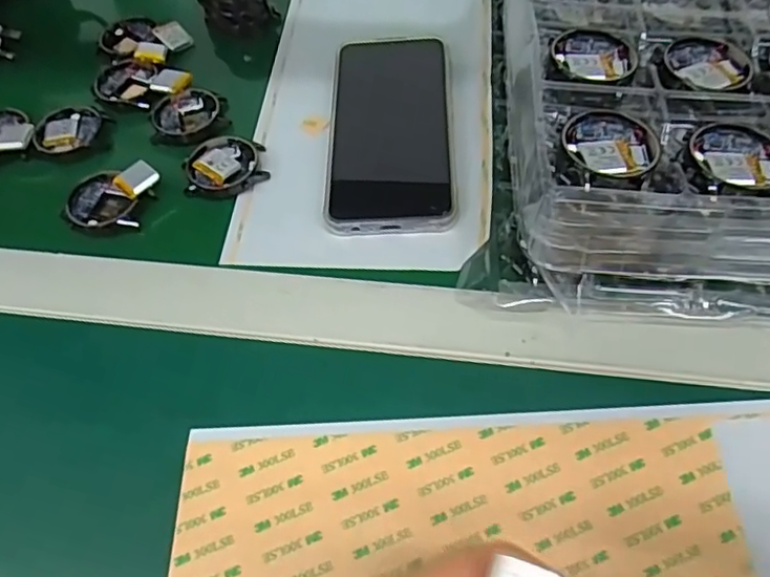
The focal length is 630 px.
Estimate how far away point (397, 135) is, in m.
0.401
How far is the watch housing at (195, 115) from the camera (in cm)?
42.9
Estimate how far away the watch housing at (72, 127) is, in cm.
42.6
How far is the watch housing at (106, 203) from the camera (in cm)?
38.7
